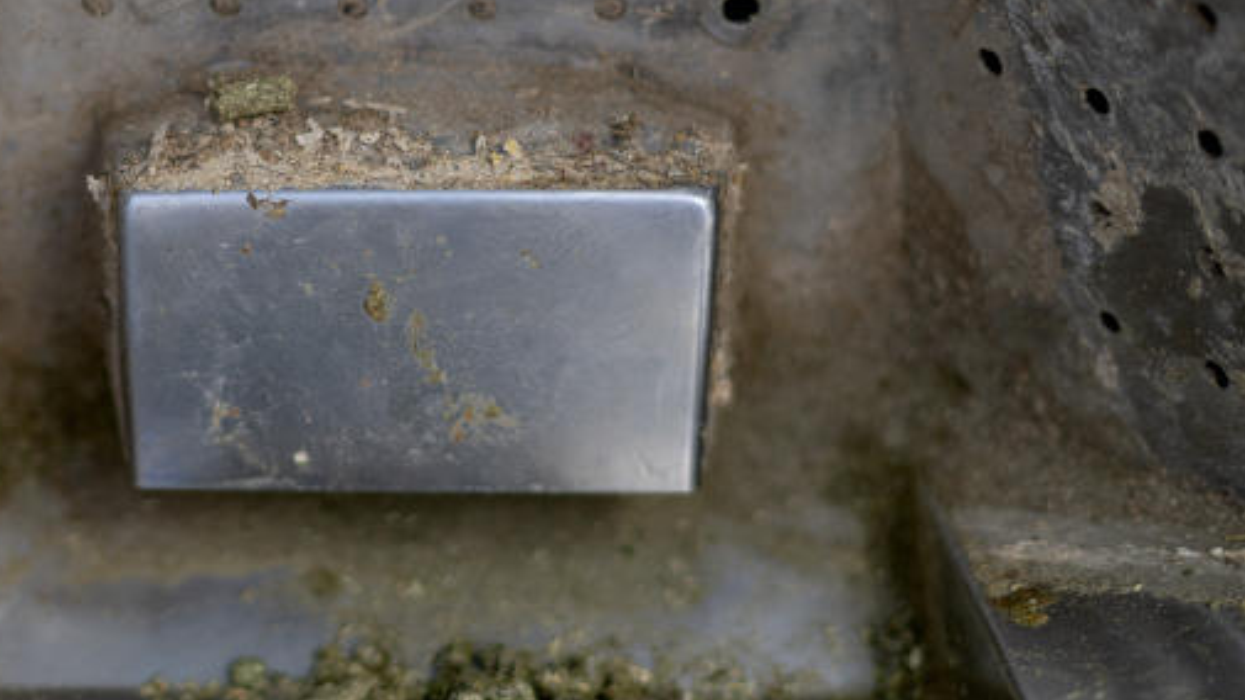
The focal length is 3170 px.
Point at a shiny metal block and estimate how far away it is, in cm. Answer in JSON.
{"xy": [417, 338], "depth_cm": 56.7}
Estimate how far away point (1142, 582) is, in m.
0.552
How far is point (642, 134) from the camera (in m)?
0.572
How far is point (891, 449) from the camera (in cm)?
60.7
